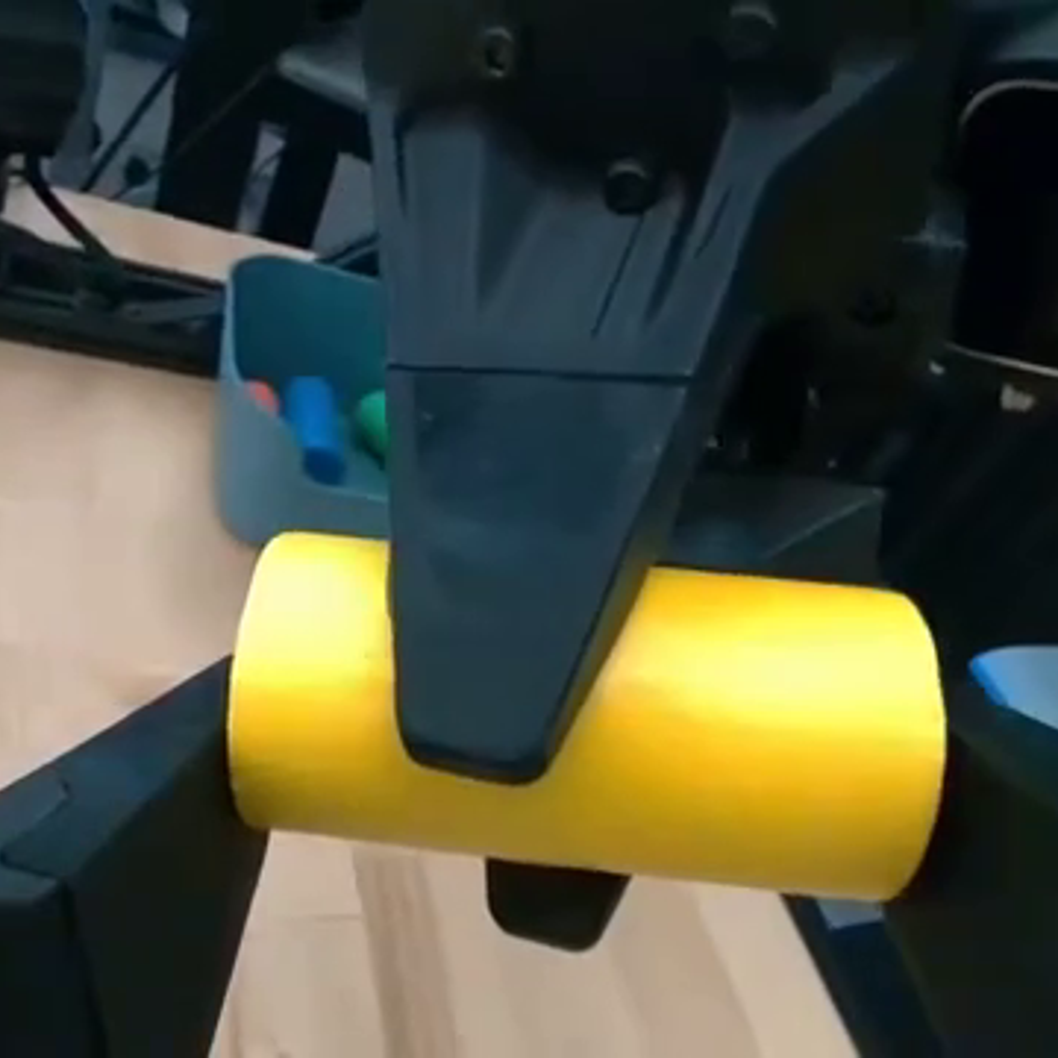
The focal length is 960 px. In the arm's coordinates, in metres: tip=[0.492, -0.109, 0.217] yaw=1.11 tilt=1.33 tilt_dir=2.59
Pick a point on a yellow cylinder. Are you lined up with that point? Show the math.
Yellow cylinder: pixel (589, 730)
Going straight down, the gripper lands at: (551, 705)
Error right in the picture ≈ -0.006 m (measured parallel to the ground, though from here the point appears right of the landing spot)
Error up in the picture ≈ -0.022 m
Picture right, in the arm's axes = (cos(yaw), sin(yaw)) = (cos(1.11), sin(1.11)) = (0.445, 0.896)
Picture up, in the arm's axes = (-sin(yaw), cos(yaw)) = (-0.896, 0.445)
Move = error right · picture right + error up · picture up = -0.006 · (0.445, 0.896) + (-0.022) · (-0.896, 0.445) = (0.017, -0.015) m
New position = tip + move = (0.492, -0.109) + (0.017, -0.015) = (0.509, -0.124) m
Length of the move = √(0.017² + (-0.015)²) = 0.023 m
Lined up (within 0.02 m)? 0.023 ≥ 0.02, so no
